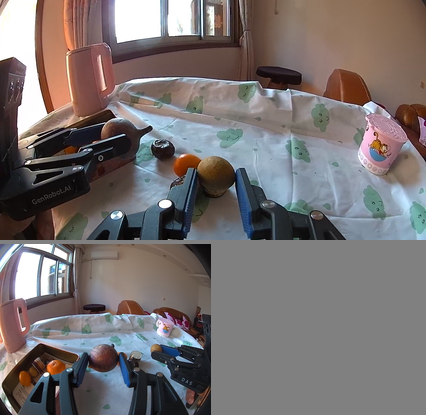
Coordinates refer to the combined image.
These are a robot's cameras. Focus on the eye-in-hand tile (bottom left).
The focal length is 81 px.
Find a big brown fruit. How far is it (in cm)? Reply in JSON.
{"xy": [103, 357], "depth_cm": 10.3}
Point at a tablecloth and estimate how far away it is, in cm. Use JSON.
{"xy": [92, 336], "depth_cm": 31.9}
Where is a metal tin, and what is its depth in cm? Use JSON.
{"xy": [39, 348], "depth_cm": 18.5}
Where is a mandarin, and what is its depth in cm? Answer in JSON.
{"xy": [56, 367], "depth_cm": 13.9}
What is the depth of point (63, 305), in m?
1.648
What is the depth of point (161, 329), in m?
0.346
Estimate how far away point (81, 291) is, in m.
2.191
